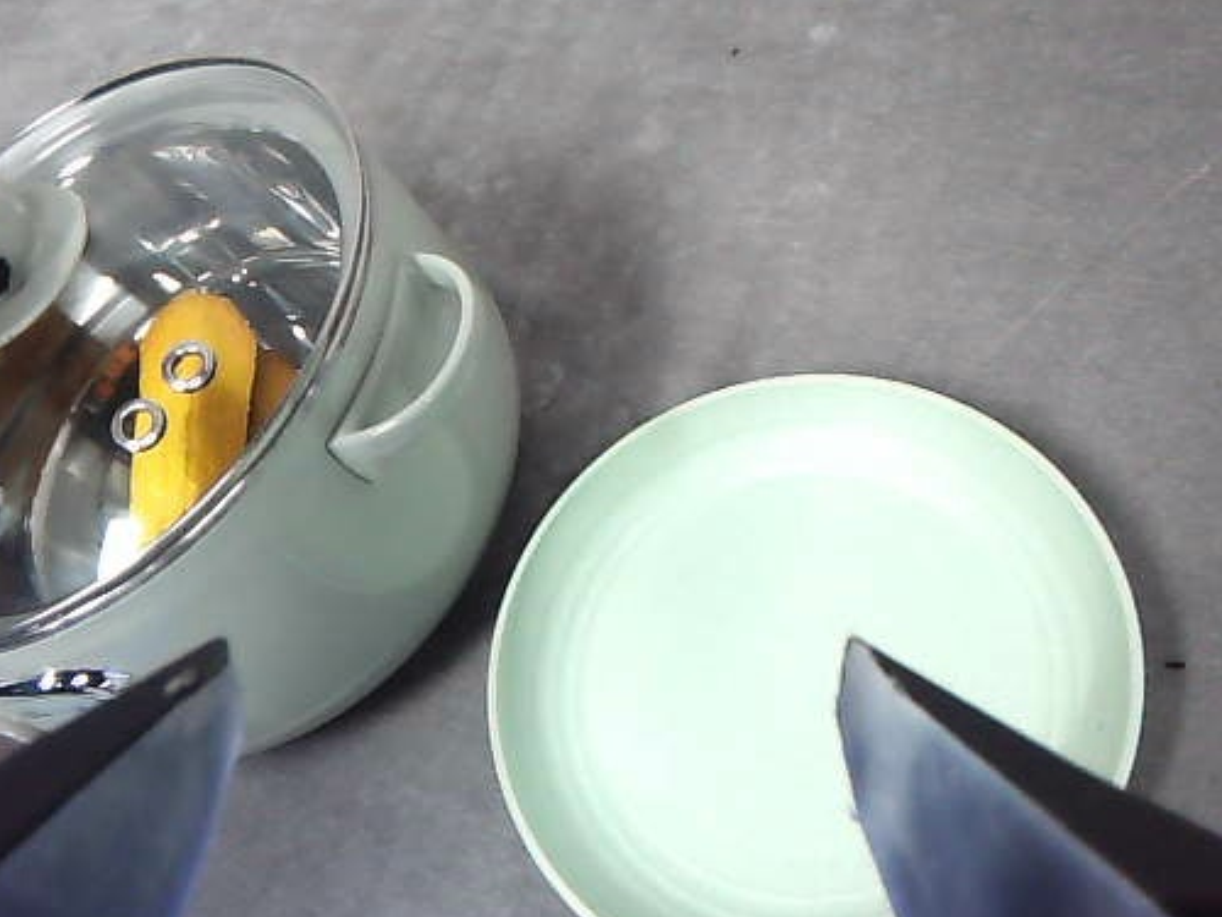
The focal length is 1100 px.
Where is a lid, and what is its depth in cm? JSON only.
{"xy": [28, 456], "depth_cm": 47.3}
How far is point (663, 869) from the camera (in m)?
0.35
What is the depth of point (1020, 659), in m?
0.34
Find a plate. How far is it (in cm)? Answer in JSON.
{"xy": [783, 517], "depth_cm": 39.0}
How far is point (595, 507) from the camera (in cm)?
40.8
